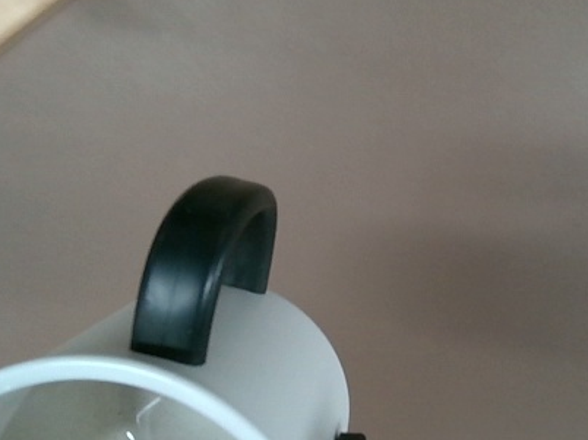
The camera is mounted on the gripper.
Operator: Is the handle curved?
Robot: Yes, it is
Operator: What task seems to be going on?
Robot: The camera is close to a mug, perhaps so it can be picked up or moved.
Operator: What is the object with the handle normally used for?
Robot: Holding drinks
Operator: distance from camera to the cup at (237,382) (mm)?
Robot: 119
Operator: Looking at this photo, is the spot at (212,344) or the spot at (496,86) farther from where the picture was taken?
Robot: spot at (496,86)
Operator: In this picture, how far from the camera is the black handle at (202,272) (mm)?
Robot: 113
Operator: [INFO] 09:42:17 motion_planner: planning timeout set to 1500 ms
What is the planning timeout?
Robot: The planning timeout is 1500 ms.
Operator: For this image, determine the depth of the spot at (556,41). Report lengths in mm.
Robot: 415
